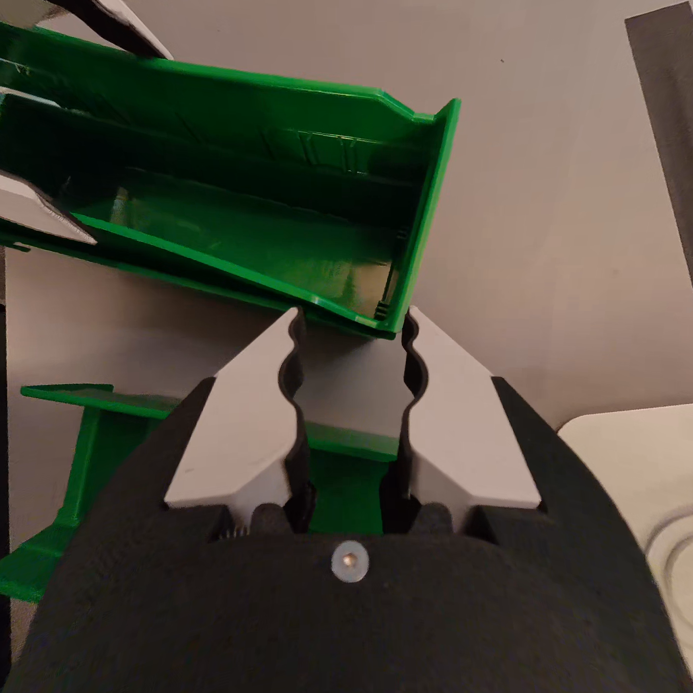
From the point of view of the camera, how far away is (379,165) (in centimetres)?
17.4

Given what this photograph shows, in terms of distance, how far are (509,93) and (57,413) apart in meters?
0.47

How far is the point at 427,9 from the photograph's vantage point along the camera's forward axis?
0.892 feet

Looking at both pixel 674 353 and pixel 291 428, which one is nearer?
pixel 291 428

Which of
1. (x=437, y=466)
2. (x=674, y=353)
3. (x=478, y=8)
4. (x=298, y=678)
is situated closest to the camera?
(x=298, y=678)

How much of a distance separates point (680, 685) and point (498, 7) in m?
0.41

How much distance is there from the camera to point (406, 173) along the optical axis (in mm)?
174

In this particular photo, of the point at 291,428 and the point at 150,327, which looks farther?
the point at 150,327

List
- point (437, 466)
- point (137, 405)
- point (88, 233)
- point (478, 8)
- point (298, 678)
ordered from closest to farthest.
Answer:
point (298, 678)
point (437, 466)
point (88, 233)
point (137, 405)
point (478, 8)

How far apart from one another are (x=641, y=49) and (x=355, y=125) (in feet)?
0.92

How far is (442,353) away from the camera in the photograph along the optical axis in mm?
102

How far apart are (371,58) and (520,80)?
127mm

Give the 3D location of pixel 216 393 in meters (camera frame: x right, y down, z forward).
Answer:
(-0.035, 0.013, 0.087)

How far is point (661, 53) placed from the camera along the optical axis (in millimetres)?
241

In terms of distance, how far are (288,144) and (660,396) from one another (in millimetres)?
302

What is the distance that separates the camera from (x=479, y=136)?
258mm

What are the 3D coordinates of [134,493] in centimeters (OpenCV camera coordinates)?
(-4.1, 2.9, 6.4)

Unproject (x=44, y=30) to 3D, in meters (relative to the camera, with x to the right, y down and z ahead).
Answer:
(-0.136, -0.143, 0.146)

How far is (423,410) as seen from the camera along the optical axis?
0.267 ft

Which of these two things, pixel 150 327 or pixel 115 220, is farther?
pixel 150 327

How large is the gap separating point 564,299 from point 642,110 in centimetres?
16.2

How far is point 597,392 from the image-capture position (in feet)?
0.76

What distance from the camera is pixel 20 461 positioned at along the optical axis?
293 mm
